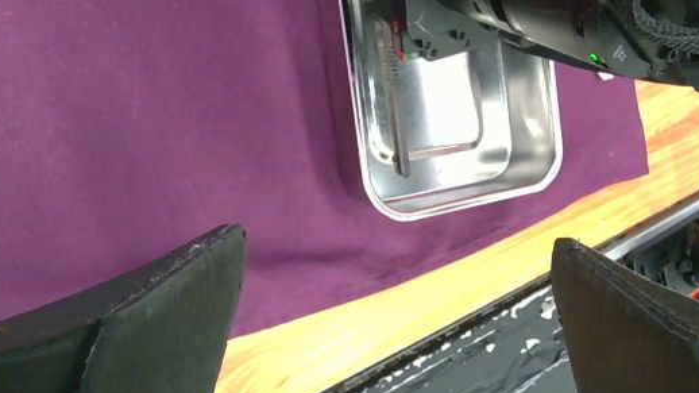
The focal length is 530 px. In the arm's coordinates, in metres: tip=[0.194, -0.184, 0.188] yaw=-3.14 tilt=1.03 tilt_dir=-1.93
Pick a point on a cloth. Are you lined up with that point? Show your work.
Cloth: pixel (151, 65)
Going straight down, the gripper lands at: (243, 220)
Error right in the image: about -0.053 m
Error up in the image: about 0.081 m
Image right, in the arm's axes = (cos(yaw), sin(yaw)) = (cos(-3.14), sin(-3.14)) = (-1.000, -0.002)
Image up, in the arm's axes = (-sin(yaw), cos(yaw)) = (0.002, -1.000)
Move = error right * image right + error up * image up = -0.053 * (-1.000, -0.002) + 0.081 * (0.002, -1.000) = (0.053, -0.081) m
Target = tip + move = (0.194, -0.184) + (0.053, -0.081) = (0.247, -0.265) m
Distance to move = sqrt(0.053^2 + (-0.081)^2) = 0.097 m
Lined up (within 0.02 m)? 0.097 >= 0.02, so no
